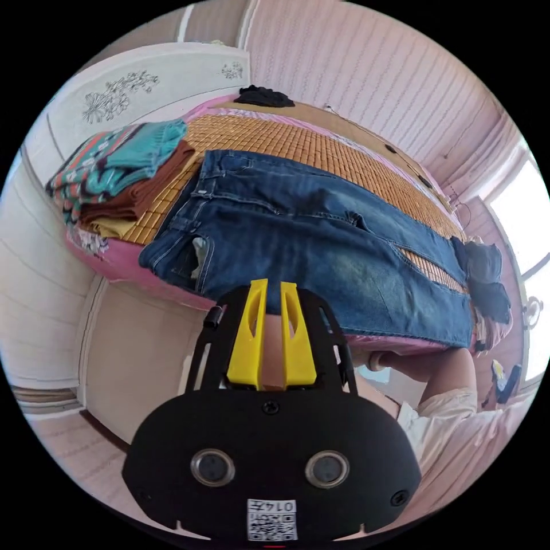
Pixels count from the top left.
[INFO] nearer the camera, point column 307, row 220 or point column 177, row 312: point column 307, row 220
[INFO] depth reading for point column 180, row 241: 0.26 metres
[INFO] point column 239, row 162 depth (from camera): 0.37 metres
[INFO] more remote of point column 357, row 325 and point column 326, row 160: point column 326, row 160
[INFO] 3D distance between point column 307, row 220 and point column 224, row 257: 0.18 metres
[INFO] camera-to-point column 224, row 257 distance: 0.26 metres
